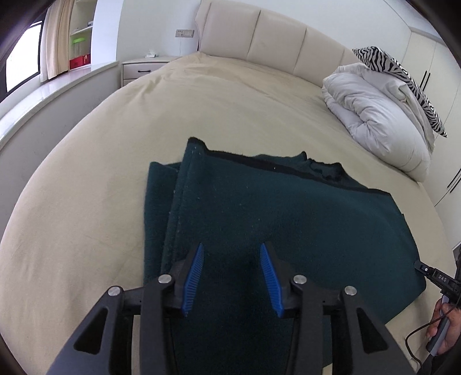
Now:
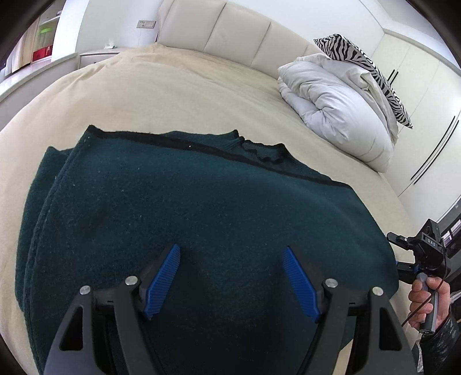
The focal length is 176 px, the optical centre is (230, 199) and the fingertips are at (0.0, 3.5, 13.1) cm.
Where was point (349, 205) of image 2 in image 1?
[392, 217]
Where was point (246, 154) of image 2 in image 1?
[313, 172]
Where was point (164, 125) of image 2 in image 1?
[248, 147]
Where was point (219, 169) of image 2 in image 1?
[301, 188]
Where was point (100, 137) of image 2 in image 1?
[207, 155]
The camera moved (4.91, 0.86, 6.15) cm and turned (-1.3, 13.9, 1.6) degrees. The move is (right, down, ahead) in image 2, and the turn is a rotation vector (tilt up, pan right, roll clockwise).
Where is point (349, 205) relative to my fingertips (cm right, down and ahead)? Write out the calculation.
Match in image 1: (392, 217)
Lens distortion: too large to triangulate
Depth ≈ 26.1 cm
Right of the camera ≈ 21.1 cm
Down from the camera ≈ 1.1 cm
Offset = (right, down, depth) - fingertips = (21.1, 1.1, 26.1) - (0.0, 3.5, 13.1) = (21.1, -2.4, 13.0) cm
Between the fingers? no
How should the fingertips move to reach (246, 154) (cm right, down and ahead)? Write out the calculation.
Match in image 1: (313, 172)
Lens distortion: too large to triangulate
Depth ≈ 22.8 cm
Right of the camera ≈ 2.1 cm
Down from the camera ≈ -6.0 cm
Offset = (right, down, depth) - fingertips = (2.1, -6.0, 22.8) - (0.0, 3.5, 13.1) = (2.1, -9.5, 9.7) cm
Between the fingers? no
